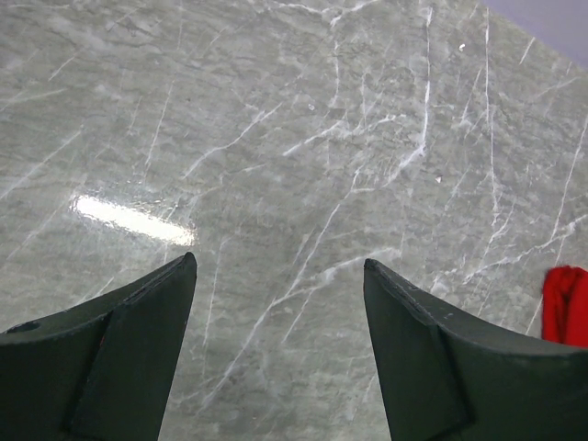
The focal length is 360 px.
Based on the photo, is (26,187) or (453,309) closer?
(453,309)

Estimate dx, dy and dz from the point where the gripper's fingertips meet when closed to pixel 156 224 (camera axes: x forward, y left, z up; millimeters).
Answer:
(170, 115, 16)

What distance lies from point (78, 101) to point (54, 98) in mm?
18

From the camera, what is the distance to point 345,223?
0.38 meters

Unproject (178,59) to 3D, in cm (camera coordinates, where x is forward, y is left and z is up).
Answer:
(34.9, 11.2, 16.0)

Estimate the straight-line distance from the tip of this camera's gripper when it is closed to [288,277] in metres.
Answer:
0.20

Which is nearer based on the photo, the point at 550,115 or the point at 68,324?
the point at 68,324

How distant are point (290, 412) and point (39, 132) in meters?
0.33

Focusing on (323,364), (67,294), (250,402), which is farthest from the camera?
(323,364)

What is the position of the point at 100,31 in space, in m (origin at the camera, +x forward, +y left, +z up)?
(0.329, 0.178, 0.177)

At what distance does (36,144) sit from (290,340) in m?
0.28

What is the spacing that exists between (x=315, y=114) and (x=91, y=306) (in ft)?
1.11

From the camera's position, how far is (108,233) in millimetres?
305

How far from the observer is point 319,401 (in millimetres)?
343

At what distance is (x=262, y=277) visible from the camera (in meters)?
0.34

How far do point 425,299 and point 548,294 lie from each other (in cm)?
47.3

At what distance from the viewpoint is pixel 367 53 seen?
42.8cm

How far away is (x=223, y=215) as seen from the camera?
340 mm

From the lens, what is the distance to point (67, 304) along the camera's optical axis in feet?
0.94

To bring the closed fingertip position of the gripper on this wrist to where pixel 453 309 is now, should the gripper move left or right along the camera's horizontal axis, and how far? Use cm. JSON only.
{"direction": "right", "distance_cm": 4.8}

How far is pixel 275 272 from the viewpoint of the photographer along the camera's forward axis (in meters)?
0.35

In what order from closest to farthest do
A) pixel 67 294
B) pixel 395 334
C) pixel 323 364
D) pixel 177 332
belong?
pixel 395 334 → pixel 177 332 → pixel 67 294 → pixel 323 364

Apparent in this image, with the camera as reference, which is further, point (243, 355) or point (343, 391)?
point (343, 391)

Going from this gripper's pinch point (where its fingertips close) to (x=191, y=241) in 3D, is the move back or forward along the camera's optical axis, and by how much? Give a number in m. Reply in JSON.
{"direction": "forward", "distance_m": 0.178}

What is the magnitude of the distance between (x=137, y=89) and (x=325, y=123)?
0.628ft

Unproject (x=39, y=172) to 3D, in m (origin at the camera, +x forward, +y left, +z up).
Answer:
(0.295, 0.210, 0.042)

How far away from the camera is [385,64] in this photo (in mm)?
434
